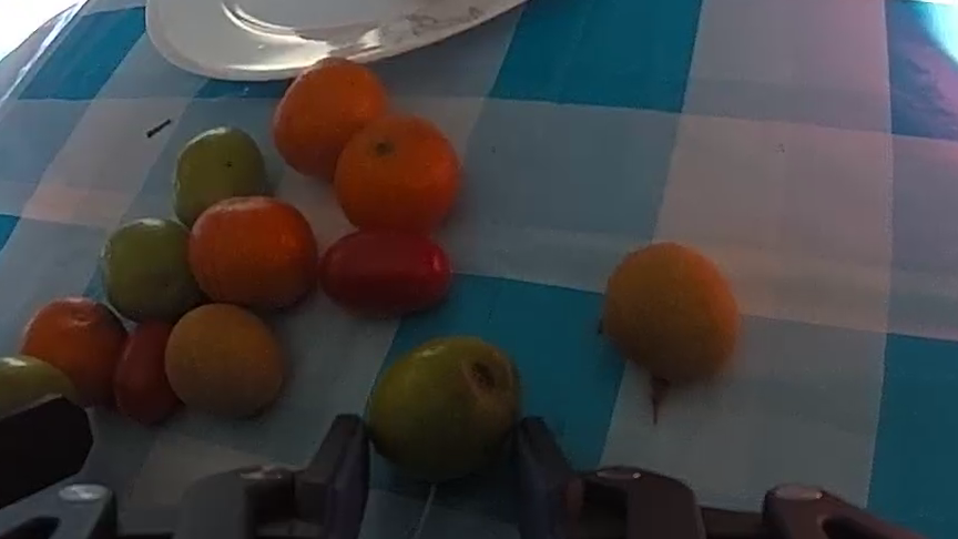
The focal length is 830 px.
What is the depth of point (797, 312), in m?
0.17
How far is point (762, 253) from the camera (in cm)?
18.1
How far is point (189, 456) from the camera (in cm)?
19.7
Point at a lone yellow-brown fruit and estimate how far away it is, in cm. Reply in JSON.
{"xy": [671, 313], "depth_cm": 16.0}
